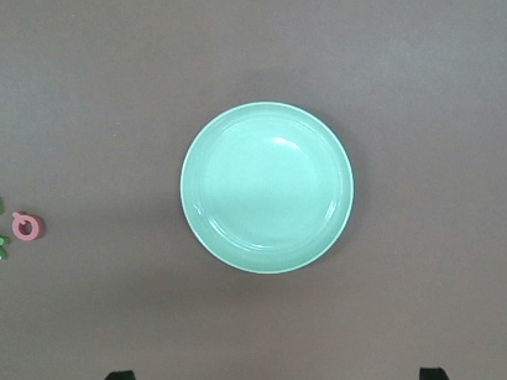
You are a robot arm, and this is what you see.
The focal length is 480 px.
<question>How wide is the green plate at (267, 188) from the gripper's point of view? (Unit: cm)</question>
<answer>20.0 cm.</answer>
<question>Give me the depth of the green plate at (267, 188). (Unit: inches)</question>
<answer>22.5 in.</answer>
